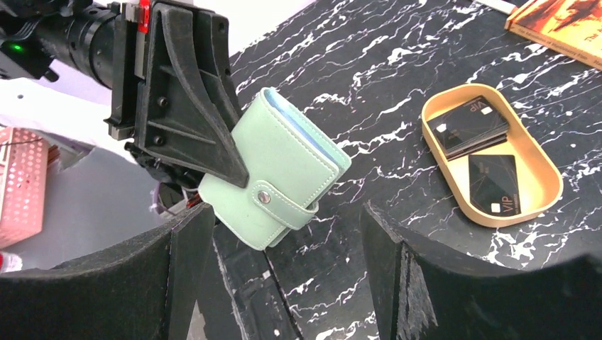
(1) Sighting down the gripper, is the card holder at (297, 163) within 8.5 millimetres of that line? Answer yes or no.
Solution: no
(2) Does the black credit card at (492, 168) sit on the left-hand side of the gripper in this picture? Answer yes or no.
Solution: no
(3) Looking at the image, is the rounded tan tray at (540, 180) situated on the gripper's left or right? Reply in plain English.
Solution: Right, I think.
